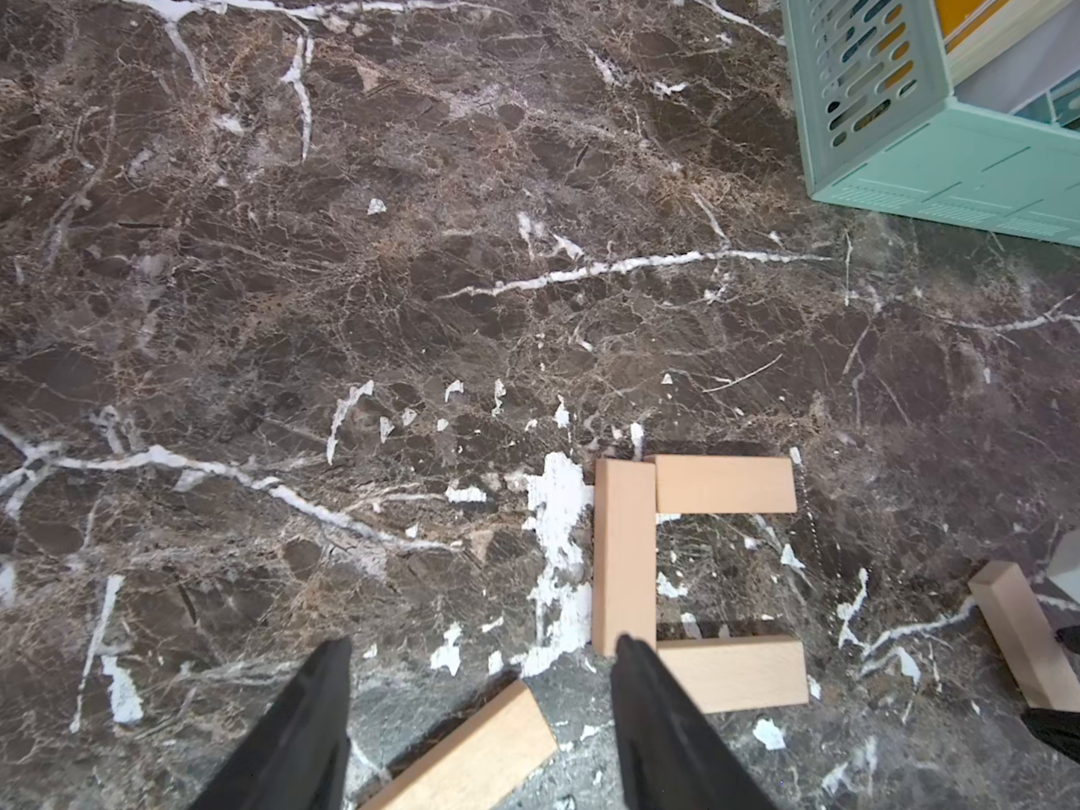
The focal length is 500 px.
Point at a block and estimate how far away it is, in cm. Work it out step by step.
Location: (1034, 653)
Endpoints: (1002, 654), (1051, 628)
Size in pixels = sqrt((1051 - 1002)^2 + (654 - 628)^2) = 55 px
True size: about 3.4 cm
Distance from the camera = focal length * true size / size in pixels = 500 * 3.4 / 55 = 30.9 cm
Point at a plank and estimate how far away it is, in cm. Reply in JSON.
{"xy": [746, 672], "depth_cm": 25.6}
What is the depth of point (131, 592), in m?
0.209
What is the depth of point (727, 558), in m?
0.282
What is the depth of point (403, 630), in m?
0.233
